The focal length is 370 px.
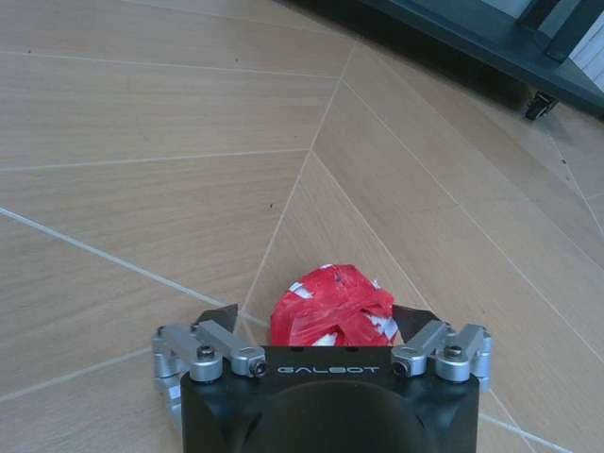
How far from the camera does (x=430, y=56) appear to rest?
71.3 cm

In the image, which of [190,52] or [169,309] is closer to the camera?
[169,309]

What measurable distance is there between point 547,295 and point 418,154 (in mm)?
204

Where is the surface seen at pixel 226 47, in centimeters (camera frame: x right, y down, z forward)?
(-8.6, -22.0, 44.5)

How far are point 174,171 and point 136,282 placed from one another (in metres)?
0.102

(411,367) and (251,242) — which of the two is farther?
(251,242)

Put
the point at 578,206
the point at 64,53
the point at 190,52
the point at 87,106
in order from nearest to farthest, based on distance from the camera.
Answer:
the point at 87,106 → the point at 64,53 → the point at 190,52 → the point at 578,206

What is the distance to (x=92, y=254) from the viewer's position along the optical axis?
8.70 inches

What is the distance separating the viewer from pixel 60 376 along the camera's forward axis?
0.177 metres

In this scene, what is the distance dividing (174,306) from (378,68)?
50.9cm

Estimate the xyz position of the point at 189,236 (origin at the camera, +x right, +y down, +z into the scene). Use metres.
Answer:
(-0.074, 0.005, 0.254)

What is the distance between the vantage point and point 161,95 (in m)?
0.341

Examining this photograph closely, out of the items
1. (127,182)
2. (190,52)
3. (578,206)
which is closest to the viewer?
(127,182)

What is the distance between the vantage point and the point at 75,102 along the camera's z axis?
29.6 centimetres

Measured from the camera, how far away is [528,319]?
12.73 inches

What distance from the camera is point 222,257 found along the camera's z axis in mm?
252

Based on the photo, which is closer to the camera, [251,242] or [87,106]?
[251,242]

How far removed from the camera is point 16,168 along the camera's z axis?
23.9 cm

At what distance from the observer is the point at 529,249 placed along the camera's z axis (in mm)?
397

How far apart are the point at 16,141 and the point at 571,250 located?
550 millimetres

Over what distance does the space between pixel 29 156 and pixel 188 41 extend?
249 millimetres

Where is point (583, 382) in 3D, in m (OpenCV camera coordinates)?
(0.234, 0.126, 0.297)

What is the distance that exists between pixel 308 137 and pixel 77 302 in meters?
0.261
